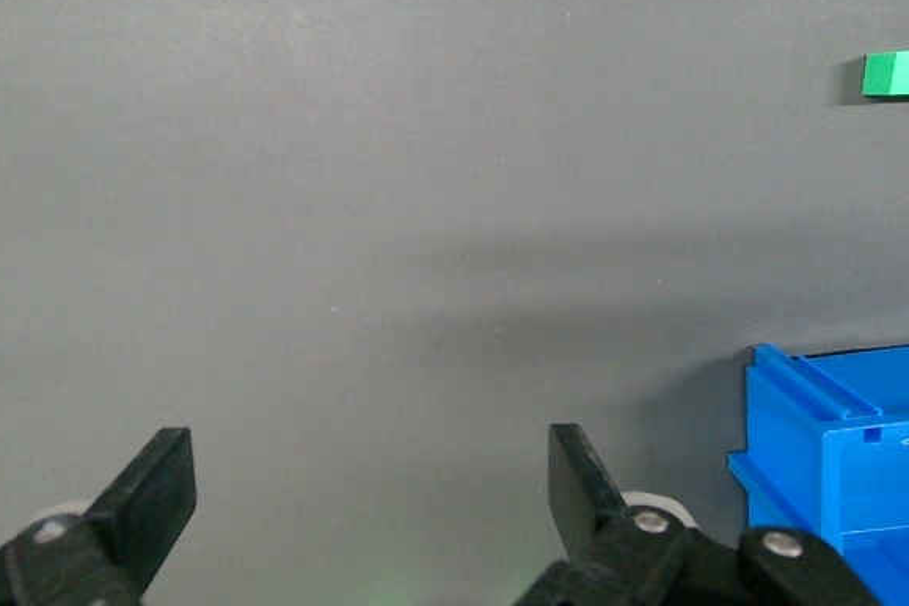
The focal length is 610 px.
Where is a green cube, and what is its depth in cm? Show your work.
Position in the image: (886, 71)
Endpoints: (885, 52), (885, 96)
Apparent size = 96 - 52 = 44 px
Real size ≈ 3.5 cm
Distance from the camera = focal length * real size / apparent size = 610 * 3.5 / 44 = 48.5 cm
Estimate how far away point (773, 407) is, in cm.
53.8
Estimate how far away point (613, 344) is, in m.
0.58
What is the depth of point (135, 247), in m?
0.57
